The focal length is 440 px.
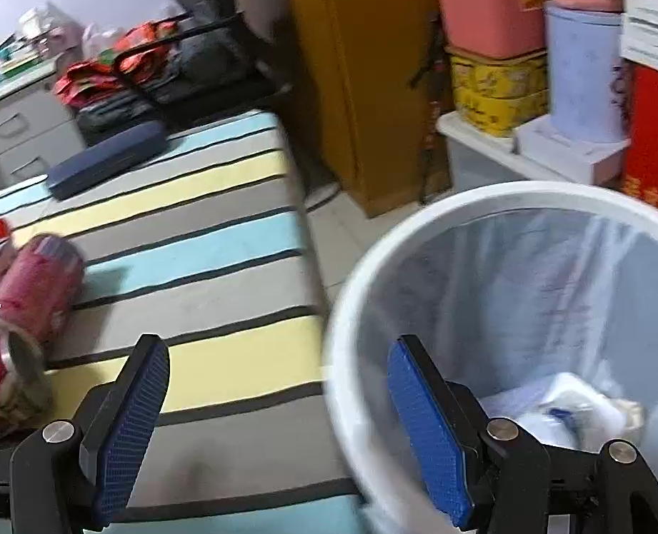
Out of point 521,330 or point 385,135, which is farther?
point 385,135

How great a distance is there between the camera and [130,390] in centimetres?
8.6

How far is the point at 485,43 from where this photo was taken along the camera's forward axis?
754 millimetres

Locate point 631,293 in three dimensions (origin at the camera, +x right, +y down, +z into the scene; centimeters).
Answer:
(21.3, 2.2, 25.5)

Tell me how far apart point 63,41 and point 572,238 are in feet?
4.680

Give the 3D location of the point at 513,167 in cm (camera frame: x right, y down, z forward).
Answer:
(36.9, -18.8, 80.2)

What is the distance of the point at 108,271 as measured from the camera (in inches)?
11.66

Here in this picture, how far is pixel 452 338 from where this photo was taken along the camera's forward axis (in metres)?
0.318

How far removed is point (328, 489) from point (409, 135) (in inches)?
37.94

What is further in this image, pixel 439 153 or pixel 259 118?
pixel 439 153

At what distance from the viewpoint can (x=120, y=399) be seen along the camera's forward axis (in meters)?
0.082

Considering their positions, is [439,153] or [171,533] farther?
[439,153]

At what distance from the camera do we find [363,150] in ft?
3.260

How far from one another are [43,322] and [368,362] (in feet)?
0.632

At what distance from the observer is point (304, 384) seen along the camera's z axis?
0.204 meters

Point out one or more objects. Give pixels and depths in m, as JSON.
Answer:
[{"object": "cans", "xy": [28, 305], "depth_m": 0.217}, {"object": "pink tub", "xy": [492, 5], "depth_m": 0.679}, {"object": "white bin", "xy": [335, 348], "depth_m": 0.204}]

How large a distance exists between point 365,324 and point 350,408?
5.5 cm

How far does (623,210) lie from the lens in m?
0.240
